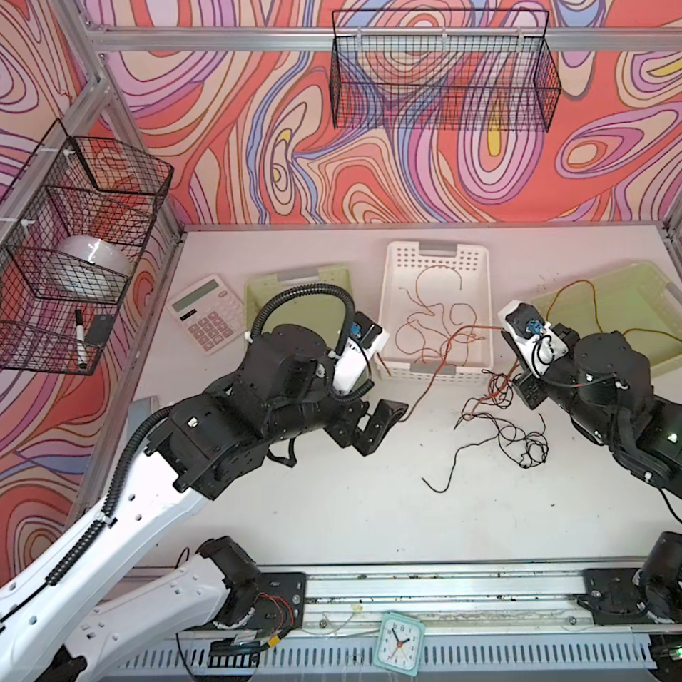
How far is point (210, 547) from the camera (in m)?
0.66
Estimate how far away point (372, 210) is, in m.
1.26
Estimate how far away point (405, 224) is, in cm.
128.2
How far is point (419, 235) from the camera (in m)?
1.28
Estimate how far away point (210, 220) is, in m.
1.26
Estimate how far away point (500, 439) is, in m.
0.88
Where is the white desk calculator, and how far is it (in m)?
(209, 309), 1.051 m
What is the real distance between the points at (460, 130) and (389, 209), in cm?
25.8
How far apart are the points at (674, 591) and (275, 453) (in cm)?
50.8
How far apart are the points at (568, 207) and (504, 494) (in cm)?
70.4
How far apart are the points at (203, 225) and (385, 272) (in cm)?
51.7
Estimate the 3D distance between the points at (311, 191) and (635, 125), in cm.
71.8
